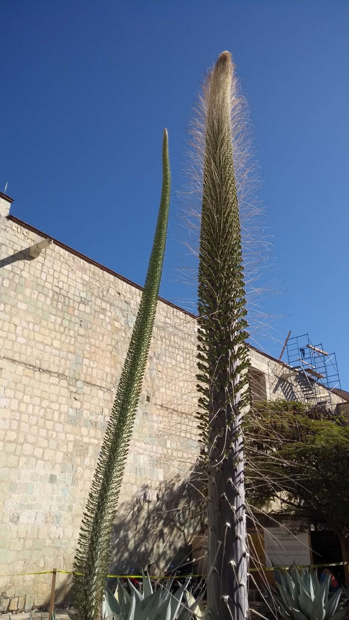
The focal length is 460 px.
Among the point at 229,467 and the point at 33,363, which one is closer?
the point at 229,467

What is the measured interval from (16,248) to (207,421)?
7.94 meters

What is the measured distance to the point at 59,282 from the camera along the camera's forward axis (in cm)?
1032

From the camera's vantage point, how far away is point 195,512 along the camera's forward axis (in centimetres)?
1215

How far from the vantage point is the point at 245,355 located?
302 cm

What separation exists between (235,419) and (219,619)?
1044 millimetres

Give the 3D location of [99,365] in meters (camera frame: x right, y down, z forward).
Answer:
(-1.74, 1.28, 10.63)

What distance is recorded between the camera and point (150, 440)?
11281 mm

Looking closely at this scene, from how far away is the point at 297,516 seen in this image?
412 inches

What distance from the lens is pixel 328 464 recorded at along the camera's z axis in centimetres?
945

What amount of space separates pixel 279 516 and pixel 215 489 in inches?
364

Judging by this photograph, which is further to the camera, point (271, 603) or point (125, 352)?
point (125, 352)

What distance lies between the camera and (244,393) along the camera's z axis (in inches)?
114

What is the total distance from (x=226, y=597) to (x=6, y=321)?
298 inches

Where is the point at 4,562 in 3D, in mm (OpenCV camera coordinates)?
(-2889, 4291, 7789)

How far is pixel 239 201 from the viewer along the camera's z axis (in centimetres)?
367

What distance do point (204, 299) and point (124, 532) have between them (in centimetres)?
877

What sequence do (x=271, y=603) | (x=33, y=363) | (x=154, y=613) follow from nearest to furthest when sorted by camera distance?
(x=154, y=613), (x=271, y=603), (x=33, y=363)

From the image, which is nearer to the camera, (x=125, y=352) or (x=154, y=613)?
(x=154, y=613)

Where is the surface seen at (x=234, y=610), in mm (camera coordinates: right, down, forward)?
(315, 1590, 2430)

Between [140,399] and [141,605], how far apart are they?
746 centimetres

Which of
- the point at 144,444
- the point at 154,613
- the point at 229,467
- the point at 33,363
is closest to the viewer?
the point at 229,467

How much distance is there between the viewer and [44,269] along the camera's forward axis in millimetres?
10078
